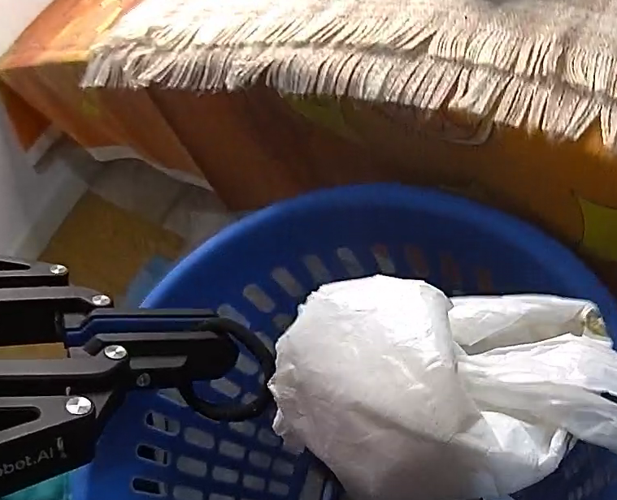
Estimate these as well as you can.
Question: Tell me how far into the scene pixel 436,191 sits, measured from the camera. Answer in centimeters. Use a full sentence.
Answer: Measured from the camera, pixel 436,191 is 20.0 centimeters away.

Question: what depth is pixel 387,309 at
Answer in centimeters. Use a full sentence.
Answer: From the lens, pixel 387,309 is about 10.7 centimeters away.

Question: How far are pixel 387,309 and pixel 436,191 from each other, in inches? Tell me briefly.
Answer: Straight-line distance, pixel 387,309 to pixel 436,191: 4.2 inches.

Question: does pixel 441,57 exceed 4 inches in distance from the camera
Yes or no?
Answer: Yes.

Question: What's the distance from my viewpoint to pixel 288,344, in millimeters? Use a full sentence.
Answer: From the lens, pixel 288,344 is about 116 millimeters away.

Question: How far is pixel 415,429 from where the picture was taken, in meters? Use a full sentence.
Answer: Pixel 415,429 lies at roughly 0.087 meters from the camera.

